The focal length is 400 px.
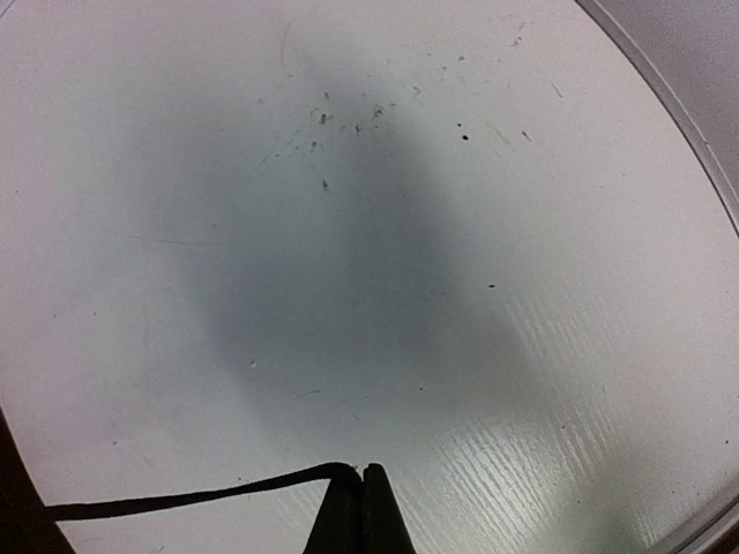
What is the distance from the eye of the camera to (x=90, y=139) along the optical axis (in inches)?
8.13

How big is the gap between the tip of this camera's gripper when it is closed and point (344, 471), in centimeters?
8.8

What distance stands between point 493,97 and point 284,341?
15.0 centimetres

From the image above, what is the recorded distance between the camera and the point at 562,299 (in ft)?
0.524

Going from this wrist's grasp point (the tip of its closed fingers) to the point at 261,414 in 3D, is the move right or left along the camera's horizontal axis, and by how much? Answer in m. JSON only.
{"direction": "left", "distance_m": 0.050}

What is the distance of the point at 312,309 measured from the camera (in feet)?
0.582

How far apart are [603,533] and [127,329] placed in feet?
0.912

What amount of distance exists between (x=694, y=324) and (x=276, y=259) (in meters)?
0.208

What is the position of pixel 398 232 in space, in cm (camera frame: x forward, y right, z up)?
(17.3, 1.7, 2.0)

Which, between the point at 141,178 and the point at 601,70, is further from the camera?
the point at 141,178

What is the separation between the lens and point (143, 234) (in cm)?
19.5

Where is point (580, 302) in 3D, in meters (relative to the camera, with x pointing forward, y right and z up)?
(0.158, 0.097, -0.011)

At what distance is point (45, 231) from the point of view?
0.690 feet

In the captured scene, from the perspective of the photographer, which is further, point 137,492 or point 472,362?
point 137,492

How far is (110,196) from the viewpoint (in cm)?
20.0

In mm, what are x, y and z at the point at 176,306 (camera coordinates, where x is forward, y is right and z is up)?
(189, -95, -15)

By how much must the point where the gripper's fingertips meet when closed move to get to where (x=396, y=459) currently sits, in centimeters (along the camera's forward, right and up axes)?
(7.5, 1.4, -3.2)

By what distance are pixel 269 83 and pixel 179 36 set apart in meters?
0.083

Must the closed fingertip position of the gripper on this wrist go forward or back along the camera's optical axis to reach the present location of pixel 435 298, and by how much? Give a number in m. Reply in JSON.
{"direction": "forward", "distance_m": 0.075}

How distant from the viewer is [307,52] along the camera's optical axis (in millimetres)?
184

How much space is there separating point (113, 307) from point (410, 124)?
0.187 metres

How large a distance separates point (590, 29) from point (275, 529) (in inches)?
12.33

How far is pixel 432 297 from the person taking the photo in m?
0.169

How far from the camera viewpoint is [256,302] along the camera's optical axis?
0.182 meters

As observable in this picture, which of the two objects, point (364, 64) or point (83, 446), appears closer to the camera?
point (364, 64)
